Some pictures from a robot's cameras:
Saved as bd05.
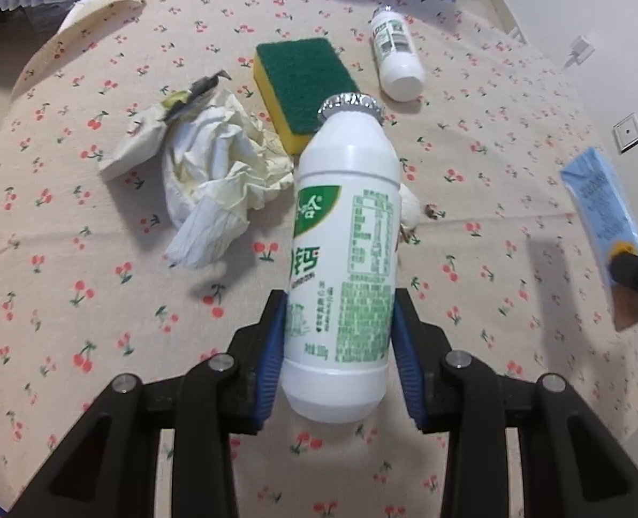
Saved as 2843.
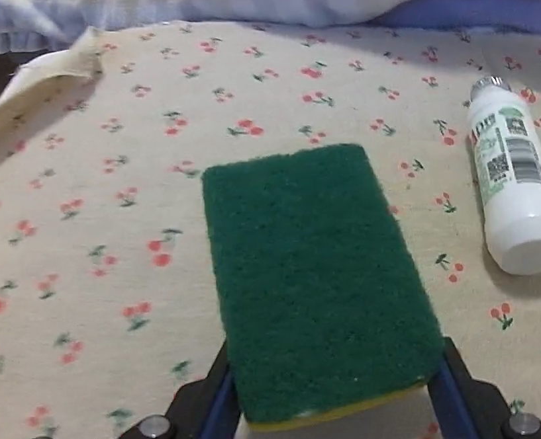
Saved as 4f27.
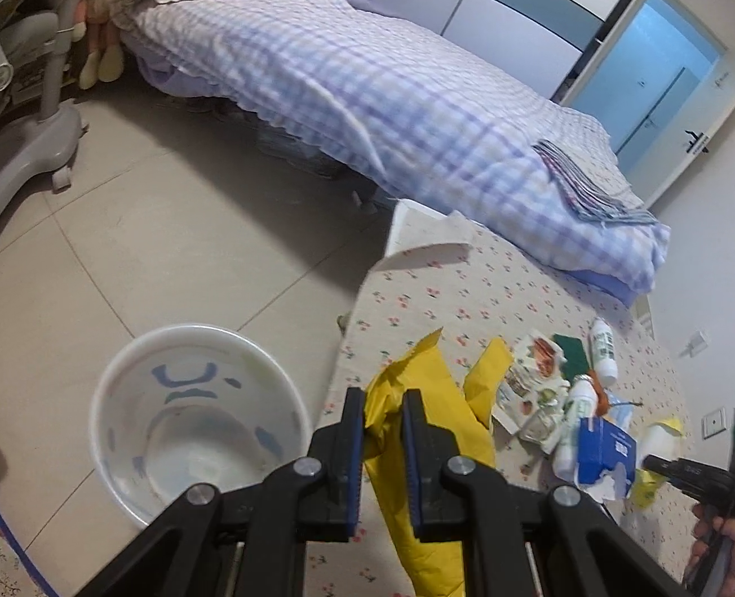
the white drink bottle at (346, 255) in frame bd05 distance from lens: 3.9 in
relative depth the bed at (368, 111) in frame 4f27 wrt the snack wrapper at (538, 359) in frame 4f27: 9.6 in
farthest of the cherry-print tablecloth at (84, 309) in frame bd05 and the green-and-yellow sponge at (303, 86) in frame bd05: The green-and-yellow sponge
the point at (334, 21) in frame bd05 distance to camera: 10.4 in
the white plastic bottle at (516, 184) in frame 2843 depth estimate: 5.8 in
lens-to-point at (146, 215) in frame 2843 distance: 7.2 in
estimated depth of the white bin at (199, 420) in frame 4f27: 15.0 in
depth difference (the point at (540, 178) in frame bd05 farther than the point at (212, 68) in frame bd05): 2.4 in
